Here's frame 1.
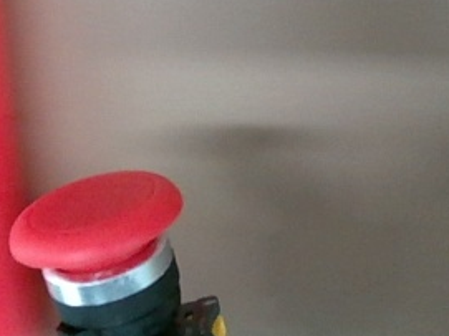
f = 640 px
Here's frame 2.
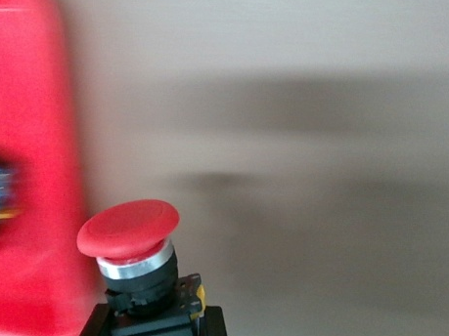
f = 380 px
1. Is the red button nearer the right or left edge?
Left.
